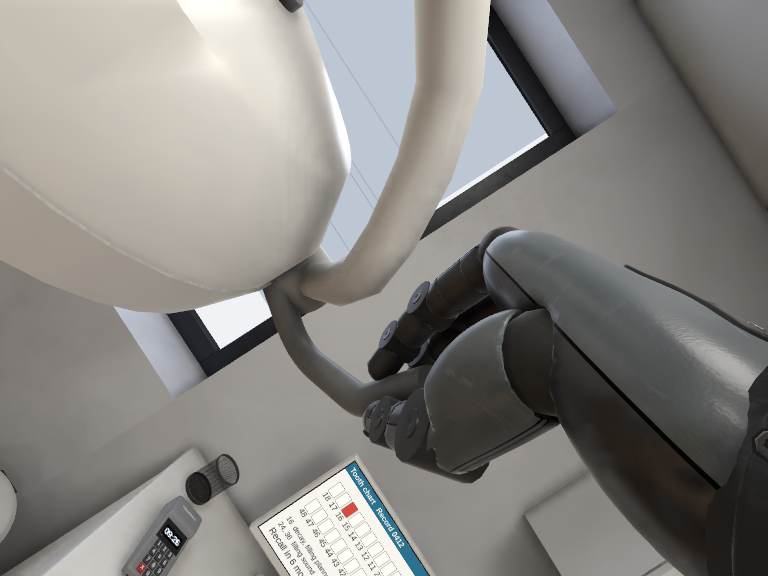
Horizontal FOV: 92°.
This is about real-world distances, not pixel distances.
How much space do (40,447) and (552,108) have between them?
186.7cm

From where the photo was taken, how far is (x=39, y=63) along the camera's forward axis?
0.101m

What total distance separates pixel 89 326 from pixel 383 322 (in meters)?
0.825

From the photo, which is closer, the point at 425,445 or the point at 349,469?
the point at 425,445

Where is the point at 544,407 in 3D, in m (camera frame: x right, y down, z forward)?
(0.035, 0.026, 0.081)

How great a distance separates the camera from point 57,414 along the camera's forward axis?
1050 mm

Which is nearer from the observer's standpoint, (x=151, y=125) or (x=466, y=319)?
(x=151, y=125)

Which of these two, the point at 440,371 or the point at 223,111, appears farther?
the point at 223,111

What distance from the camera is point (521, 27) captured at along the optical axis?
118.6 cm

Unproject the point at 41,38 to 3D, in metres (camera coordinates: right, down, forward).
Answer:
(-0.091, -0.066, 0.099)

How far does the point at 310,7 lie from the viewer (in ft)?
4.197

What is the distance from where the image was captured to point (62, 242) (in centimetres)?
13.8

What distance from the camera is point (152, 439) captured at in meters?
1.051

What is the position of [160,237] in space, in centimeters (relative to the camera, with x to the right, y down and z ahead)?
(-8.5, -1.9, 14.1)

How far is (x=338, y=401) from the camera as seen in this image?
195 millimetres

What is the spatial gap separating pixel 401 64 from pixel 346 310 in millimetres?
877

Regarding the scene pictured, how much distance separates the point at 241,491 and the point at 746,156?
1664mm

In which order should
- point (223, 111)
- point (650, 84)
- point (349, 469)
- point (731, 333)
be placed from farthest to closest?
1. point (650, 84)
2. point (349, 469)
3. point (223, 111)
4. point (731, 333)

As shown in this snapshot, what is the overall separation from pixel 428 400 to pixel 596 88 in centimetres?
127.6

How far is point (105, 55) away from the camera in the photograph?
0.105 meters

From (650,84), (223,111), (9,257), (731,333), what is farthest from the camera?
(650,84)

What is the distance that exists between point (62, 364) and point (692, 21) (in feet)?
6.234

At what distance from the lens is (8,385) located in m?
1.050
